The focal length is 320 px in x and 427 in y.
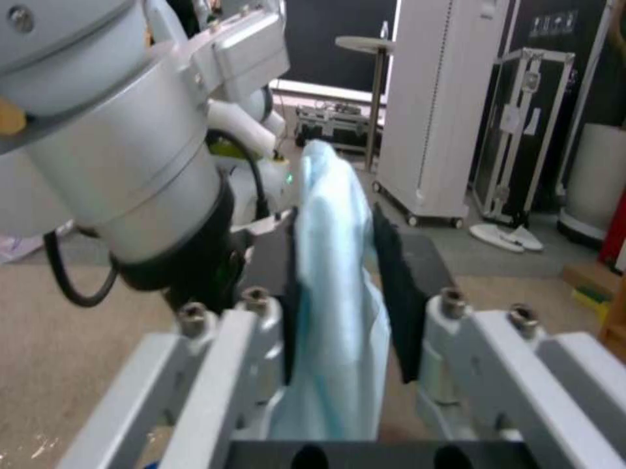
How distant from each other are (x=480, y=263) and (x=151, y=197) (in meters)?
1.521

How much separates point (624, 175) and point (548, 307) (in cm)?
88.3

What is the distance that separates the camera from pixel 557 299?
1232 mm

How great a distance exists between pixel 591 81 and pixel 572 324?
1434 millimetres

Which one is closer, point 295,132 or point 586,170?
point 586,170

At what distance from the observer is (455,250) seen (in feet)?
4.922

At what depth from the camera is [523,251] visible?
156.9 centimetres

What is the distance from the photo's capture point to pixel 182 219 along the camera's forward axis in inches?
6.17

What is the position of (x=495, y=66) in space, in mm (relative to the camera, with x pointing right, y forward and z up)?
(1202, 2077, 834)

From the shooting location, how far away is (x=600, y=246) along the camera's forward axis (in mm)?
1663

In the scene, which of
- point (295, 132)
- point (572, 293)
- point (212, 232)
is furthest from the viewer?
point (295, 132)

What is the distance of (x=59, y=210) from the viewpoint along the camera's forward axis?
0.136m

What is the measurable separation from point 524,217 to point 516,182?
15.8cm

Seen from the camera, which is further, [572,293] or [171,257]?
[572,293]

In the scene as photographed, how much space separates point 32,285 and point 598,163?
2474 mm

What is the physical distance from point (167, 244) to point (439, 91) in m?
1.602

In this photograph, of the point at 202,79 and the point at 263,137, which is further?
the point at 263,137

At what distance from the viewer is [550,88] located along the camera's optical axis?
1.675m

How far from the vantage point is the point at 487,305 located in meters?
1.148

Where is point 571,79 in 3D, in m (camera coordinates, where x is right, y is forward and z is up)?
(1.610, 1.967, 0.728)

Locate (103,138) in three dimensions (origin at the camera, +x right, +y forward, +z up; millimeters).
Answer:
(-82, 123, 28)

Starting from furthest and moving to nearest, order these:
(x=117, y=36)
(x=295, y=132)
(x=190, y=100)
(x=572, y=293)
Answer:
(x=295, y=132) > (x=572, y=293) > (x=190, y=100) > (x=117, y=36)

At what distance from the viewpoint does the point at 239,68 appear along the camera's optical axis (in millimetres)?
169
